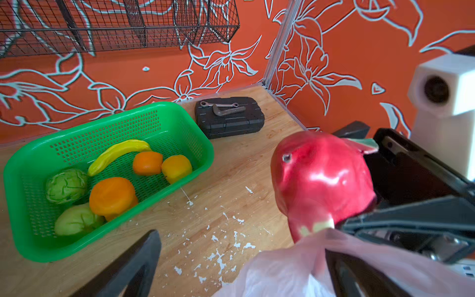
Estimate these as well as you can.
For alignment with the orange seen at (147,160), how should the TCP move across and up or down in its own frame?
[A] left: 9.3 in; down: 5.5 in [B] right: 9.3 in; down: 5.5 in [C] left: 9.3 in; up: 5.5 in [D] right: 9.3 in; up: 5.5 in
[A]

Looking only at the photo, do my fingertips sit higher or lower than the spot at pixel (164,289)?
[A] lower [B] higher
[B]

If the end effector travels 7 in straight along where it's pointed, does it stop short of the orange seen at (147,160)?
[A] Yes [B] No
[A]

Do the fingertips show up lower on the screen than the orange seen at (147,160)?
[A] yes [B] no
[A]

